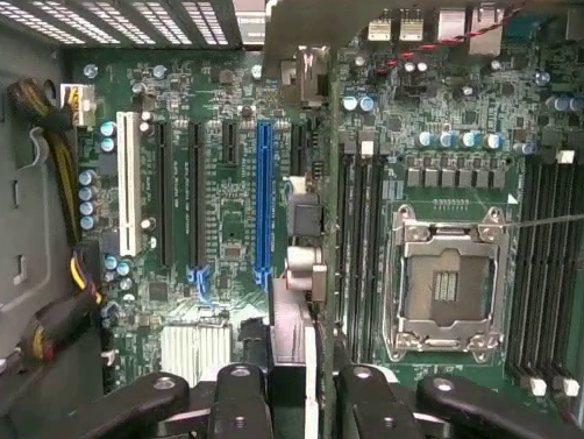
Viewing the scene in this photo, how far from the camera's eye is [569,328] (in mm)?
306

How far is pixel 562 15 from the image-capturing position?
10.17 inches

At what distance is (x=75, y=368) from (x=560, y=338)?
296 millimetres

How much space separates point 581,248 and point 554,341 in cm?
6.3

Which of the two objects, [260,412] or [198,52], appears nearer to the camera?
[260,412]

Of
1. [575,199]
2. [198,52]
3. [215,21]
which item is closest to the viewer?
[215,21]

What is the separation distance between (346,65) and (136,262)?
6.99 inches

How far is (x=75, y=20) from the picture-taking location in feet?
0.659

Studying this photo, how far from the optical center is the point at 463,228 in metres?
0.290

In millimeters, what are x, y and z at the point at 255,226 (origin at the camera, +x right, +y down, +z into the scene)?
(-23, 4, 285)

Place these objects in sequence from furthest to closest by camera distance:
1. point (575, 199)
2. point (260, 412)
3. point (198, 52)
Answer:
point (575, 199), point (198, 52), point (260, 412)

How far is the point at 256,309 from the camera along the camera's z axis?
296mm

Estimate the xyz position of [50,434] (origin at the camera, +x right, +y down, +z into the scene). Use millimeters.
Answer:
(-44, 40, 82)

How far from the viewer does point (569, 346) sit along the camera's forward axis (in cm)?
30.9

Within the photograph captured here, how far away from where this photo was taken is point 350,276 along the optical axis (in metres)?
0.293

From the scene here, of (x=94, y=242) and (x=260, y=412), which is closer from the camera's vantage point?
(x=260, y=412)

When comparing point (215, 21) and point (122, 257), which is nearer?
point (215, 21)

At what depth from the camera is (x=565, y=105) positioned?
27.6cm

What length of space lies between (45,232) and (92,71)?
99mm

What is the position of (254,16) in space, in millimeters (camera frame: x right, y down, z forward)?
(-17, -91, 202)

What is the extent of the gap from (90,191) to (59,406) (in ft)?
0.396

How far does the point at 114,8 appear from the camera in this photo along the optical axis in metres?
0.183
